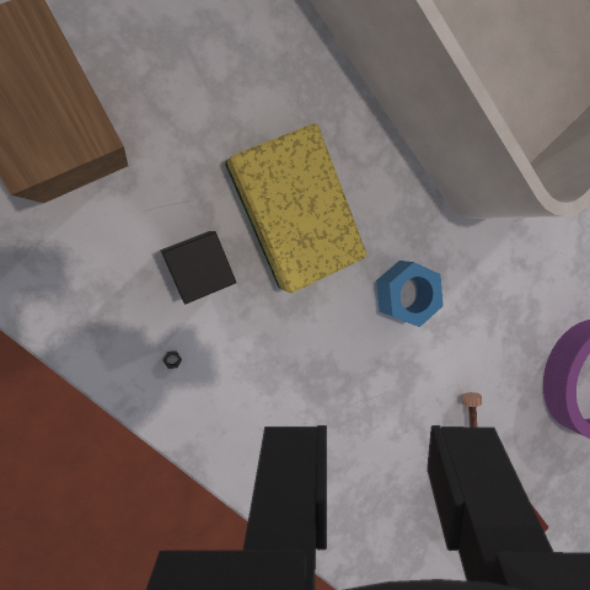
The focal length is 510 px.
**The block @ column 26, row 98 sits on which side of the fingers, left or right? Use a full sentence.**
The block @ column 26, row 98 lies to the gripper's left.

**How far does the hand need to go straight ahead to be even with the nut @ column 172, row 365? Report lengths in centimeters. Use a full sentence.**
Projected onto the approach axis, the distance from the fingertips to the nut @ column 172, row 365 comes to 18.4 cm.

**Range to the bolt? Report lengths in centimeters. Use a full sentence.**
The distance from the camera to the bolt comes out to 37.5 cm.

